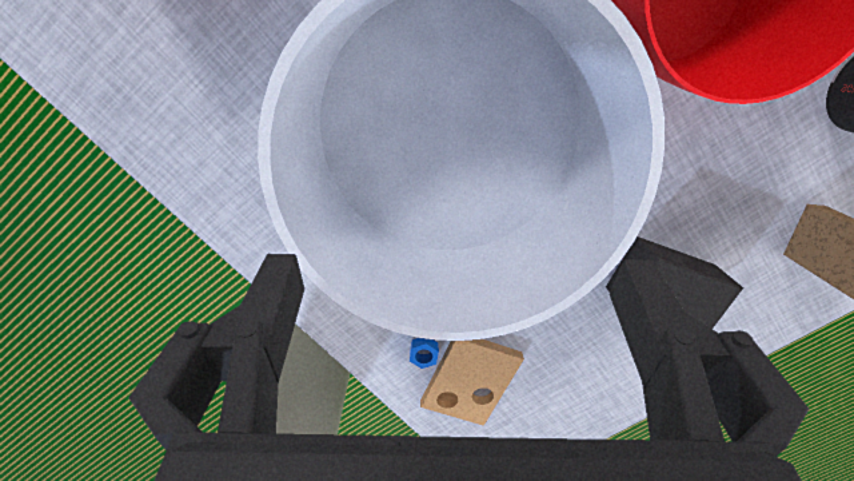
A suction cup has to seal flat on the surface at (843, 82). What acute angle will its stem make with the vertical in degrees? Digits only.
88

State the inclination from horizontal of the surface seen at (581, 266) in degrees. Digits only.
90

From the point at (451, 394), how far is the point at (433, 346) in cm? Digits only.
5

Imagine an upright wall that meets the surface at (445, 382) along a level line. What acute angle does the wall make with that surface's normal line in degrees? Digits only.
0

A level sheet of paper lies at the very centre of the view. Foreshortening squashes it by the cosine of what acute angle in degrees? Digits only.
25

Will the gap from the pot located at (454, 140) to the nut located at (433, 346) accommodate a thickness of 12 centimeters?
No.

